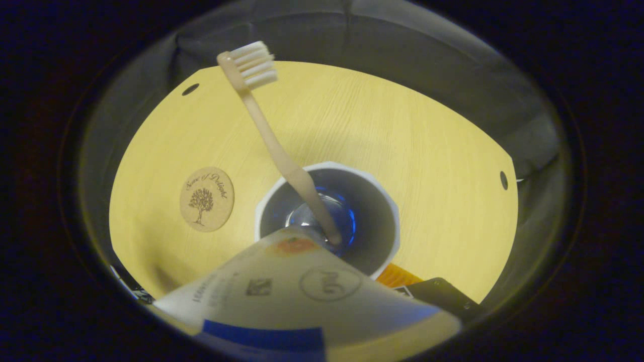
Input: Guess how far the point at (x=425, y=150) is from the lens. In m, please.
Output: 0.214 m.
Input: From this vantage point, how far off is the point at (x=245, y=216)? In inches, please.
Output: 6.5 in.
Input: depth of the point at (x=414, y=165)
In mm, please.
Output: 203 mm.
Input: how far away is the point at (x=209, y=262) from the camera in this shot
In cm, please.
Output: 14.2 cm.
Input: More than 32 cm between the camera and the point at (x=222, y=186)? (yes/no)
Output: No.
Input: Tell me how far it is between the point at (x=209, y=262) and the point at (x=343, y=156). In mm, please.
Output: 233 mm.
